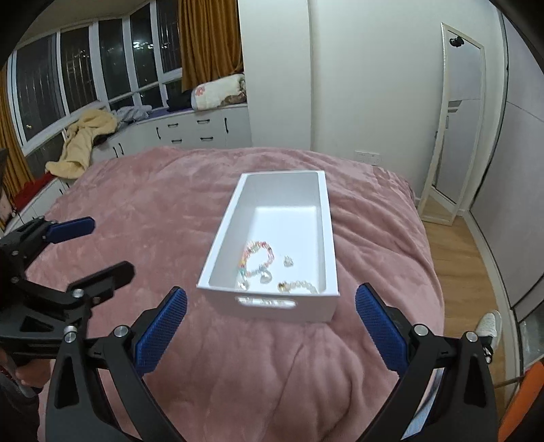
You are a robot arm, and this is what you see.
[request] How far does the point at column 394, row 323 lie from the point of view of this shot?
[reply] Somewhere near 2.8 inches.
[request] How far does the point at column 274, row 173 lie from the point of view of this shot?
[reply] Somewhere near 17.6 inches.
[request] How far does the point at column 352, row 100 lie from the point of view of this shot?
[reply] Somewhere near 39.7 inches.
[request] How far does the point at column 156, row 384 lie from the point of view of this shot?
[reply] Somewhere near 8.9 inches.
[request] How far does the point at column 249, row 82 lie from the point of view of this shot?
[reply] Somewhere near 39.5 inches.
[request] How far does the point at column 360, row 243 lie from the point of view of this shot?
[reply] Somewhere near 15.5 inches.
[request] What depth does the camera see the point at column 126, row 230 at?
[reply] It's 19.0 inches away.
